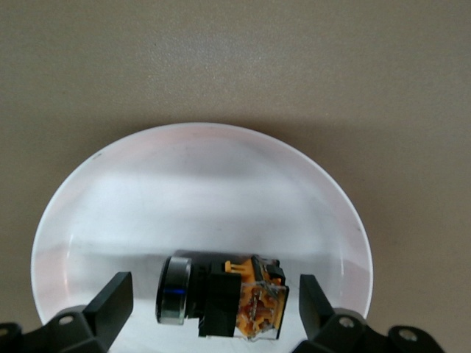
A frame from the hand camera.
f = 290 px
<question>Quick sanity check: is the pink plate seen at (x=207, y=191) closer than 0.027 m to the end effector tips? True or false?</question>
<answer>False</answer>
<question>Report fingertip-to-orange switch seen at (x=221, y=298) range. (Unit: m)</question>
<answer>Right now, the orange switch seen at (x=221, y=298) is 0.020 m from the gripper tips.</answer>
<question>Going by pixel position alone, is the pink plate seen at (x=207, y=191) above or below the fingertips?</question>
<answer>In the image, the pink plate seen at (x=207, y=191) is above the fingertips.</answer>
